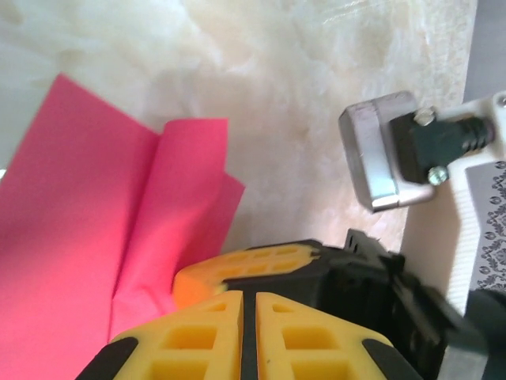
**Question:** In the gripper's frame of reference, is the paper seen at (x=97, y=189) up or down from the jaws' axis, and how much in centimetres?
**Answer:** Up: 2.2 cm.

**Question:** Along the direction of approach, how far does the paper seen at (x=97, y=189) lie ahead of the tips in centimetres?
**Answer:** About 3.5 cm.

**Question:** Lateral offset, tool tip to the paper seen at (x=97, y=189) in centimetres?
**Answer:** Left: 5.7 cm.

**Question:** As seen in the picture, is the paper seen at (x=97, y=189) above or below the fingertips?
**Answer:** Above.

